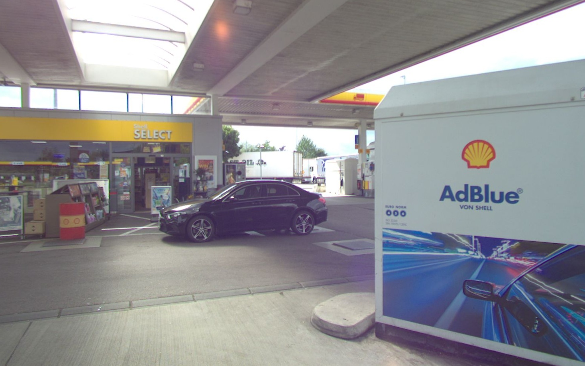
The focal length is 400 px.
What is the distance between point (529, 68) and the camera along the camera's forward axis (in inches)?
120

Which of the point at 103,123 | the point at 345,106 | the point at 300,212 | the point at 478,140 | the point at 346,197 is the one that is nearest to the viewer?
the point at 478,140

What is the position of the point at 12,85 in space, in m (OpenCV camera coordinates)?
(-10.52, -3.56, 14.31)

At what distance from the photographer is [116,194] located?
590 inches

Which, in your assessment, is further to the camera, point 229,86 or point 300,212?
point 229,86

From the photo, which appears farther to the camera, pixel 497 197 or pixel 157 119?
pixel 157 119

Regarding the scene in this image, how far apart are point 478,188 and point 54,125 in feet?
50.9

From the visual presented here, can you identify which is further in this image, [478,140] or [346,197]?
[346,197]

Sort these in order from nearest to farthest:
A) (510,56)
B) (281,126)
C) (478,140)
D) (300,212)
(510,56), (478,140), (300,212), (281,126)

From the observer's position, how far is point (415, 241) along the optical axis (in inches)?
374

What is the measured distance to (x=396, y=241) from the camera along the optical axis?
9.59 meters

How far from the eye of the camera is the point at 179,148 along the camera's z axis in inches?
778

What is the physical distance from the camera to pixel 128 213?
15672mm

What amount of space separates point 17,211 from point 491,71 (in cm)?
1109

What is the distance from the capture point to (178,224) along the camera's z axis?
9.32 m

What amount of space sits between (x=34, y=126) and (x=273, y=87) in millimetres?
9202

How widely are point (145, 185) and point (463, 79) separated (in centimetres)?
1675

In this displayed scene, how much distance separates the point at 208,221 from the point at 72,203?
395 centimetres

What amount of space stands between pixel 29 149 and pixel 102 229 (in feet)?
42.0

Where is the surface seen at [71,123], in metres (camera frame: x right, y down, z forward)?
(-8.47, -2.22, 14.79)

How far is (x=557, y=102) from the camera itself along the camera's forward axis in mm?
2916

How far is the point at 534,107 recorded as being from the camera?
301 cm

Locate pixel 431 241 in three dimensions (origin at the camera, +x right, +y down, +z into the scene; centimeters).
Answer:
(315, 130, 926)
